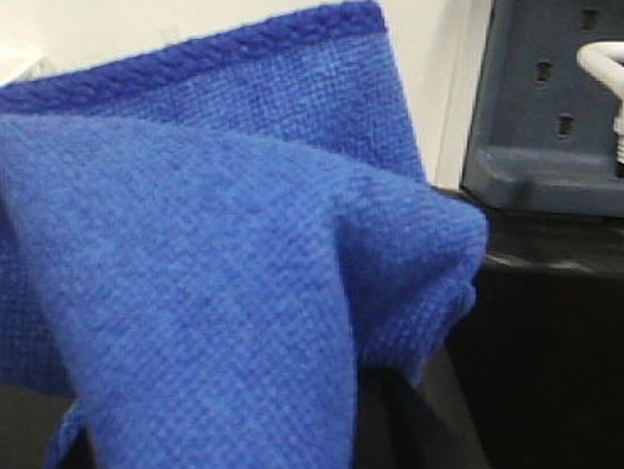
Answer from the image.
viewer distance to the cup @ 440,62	Not in view
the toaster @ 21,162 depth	Not found
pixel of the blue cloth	203,319
